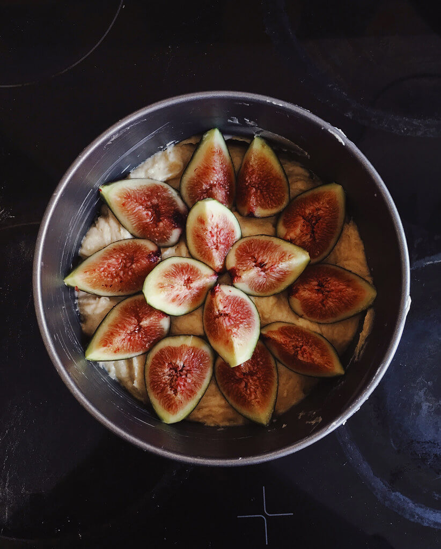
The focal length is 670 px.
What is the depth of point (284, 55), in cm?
37.9
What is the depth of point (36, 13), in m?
0.39
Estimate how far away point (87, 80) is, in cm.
38.1
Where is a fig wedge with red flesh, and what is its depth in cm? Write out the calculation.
Position in the image: (116, 268)
Edges: (66, 285), (160, 251)
Size in pixels = √((160 - 66)² + (285 - 251)²) = 100 px
Actual size ≈ 5.2 cm
Depth = focal length · actual size / size in pixels = 670 · 5.2 / 100 = 34.8 cm
